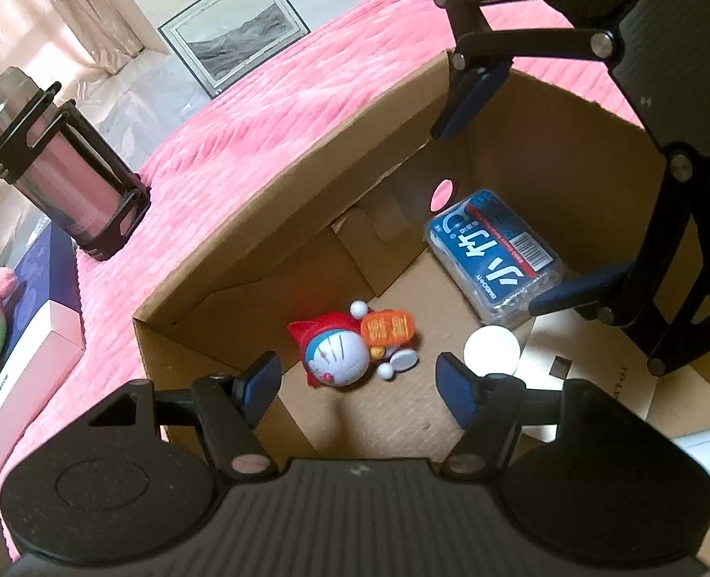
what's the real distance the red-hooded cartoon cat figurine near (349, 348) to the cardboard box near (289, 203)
approx. 8.7 cm
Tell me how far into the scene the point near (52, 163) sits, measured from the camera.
approx. 30.1 cm
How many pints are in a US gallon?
Eight pints
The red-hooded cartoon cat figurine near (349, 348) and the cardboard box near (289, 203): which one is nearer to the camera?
the cardboard box
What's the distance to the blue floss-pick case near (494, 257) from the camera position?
approx. 20.0 cm
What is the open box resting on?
A pink quilted cover
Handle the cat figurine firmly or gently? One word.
Gently
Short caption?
Gripper over assorted small items
